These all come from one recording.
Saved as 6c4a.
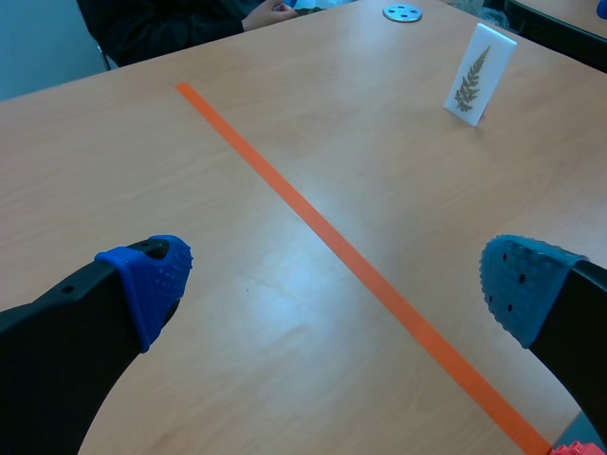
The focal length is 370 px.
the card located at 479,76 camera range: 46.9 centimetres
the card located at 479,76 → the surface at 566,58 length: 29.7 centimetres
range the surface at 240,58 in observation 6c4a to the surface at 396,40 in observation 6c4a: 27.4 centimetres
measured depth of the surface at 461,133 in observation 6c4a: 49.3 centimetres
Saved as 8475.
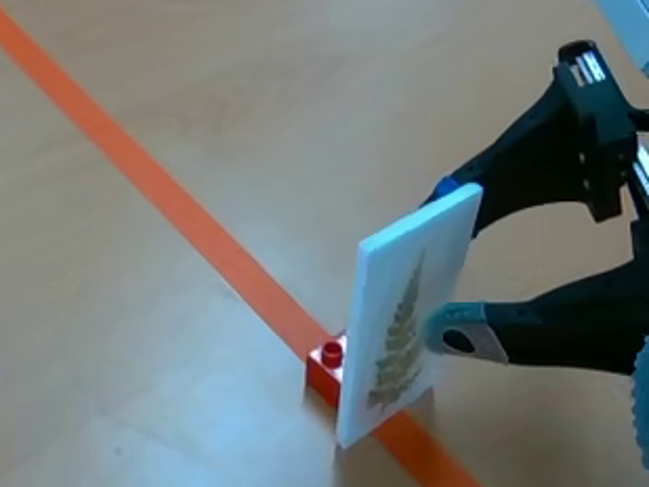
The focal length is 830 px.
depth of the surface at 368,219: 43.6 centimetres
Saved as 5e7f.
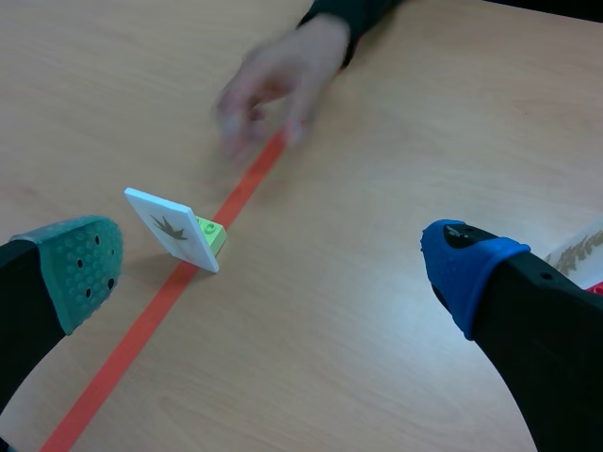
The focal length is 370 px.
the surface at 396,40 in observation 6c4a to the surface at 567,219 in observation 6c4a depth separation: 23.5 centimetres
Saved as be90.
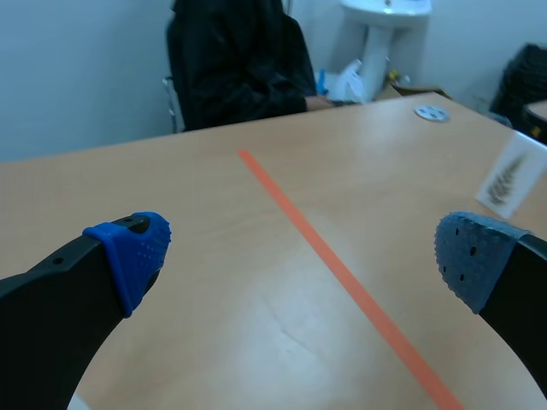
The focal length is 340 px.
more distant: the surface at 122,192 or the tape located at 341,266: the surface at 122,192
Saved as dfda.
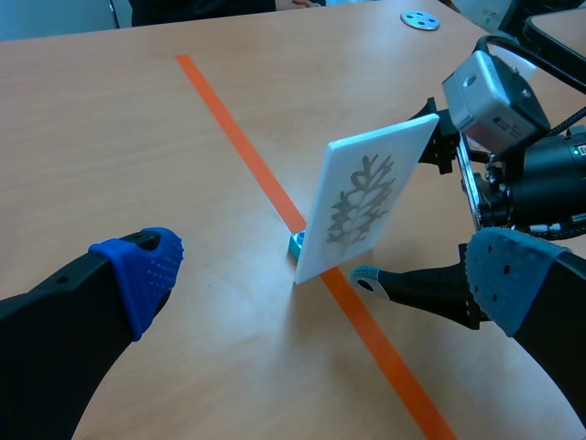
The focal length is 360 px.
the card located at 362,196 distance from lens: 24.8 centimetres
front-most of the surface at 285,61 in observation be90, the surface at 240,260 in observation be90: the surface at 240,260 in observation be90
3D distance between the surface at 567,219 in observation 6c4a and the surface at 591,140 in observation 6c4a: 16.9 centimetres
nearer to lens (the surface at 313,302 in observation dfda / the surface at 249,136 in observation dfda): the surface at 313,302 in observation dfda
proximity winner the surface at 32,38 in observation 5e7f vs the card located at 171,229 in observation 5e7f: the card located at 171,229 in observation 5e7f
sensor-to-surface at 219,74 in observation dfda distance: 48.1 centimetres
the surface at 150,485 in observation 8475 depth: 32.0 centimetres
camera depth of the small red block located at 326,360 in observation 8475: 35.5 centimetres
